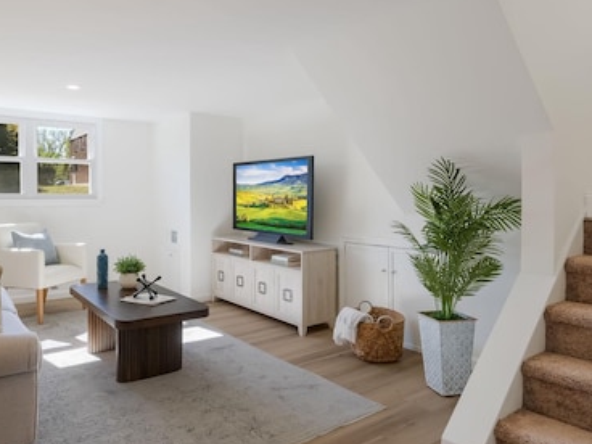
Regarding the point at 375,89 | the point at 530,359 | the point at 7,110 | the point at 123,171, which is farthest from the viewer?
the point at 123,171

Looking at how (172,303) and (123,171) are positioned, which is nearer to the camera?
(172,303)

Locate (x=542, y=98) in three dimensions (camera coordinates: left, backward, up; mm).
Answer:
(-1219, -2348, 621)

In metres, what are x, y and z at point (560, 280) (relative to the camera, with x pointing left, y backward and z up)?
(-1.30, -2.39, -0.29)

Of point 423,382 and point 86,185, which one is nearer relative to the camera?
point 423,382

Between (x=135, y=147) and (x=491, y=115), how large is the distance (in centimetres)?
427

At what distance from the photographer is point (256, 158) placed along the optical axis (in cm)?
526

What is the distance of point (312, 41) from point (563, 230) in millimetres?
1731

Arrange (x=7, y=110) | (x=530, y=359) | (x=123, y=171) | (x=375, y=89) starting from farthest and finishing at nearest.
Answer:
(x=123, y=171), (x=7, y=110), (x=375, y=89), (x=530, y=359)

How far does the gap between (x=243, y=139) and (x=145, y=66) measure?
2.31m

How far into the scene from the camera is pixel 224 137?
17.1 ft

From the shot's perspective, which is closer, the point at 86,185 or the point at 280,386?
the point at 280,386

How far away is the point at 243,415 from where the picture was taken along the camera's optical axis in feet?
8.15

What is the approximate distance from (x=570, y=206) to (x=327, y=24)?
162 cm

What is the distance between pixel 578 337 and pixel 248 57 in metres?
2.42

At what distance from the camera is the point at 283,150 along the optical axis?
4859 mm

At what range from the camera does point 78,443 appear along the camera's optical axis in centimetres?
212

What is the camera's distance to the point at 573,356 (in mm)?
2195

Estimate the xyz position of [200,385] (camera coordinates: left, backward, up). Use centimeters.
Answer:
(62, -284, -104)

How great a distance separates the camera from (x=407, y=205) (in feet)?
11.7

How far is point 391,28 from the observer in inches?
95.1

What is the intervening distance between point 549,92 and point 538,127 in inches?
7.1

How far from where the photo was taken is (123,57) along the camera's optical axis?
2890 mm
